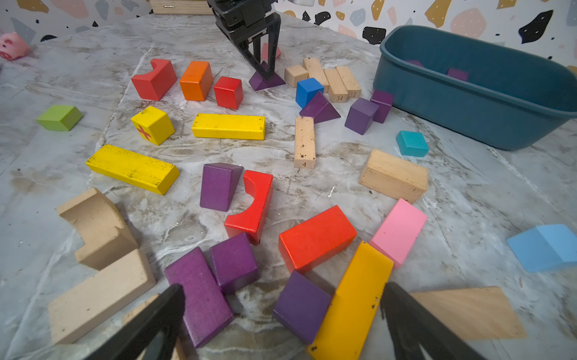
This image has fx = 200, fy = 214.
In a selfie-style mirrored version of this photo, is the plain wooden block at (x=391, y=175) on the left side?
yes
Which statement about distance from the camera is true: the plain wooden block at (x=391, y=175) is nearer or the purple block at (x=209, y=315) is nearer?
the purple block is nearer
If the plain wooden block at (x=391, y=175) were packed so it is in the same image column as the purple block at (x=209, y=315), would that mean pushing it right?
no
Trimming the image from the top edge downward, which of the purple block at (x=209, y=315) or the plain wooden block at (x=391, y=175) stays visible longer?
the purple block
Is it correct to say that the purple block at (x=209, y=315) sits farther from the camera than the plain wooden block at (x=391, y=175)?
no
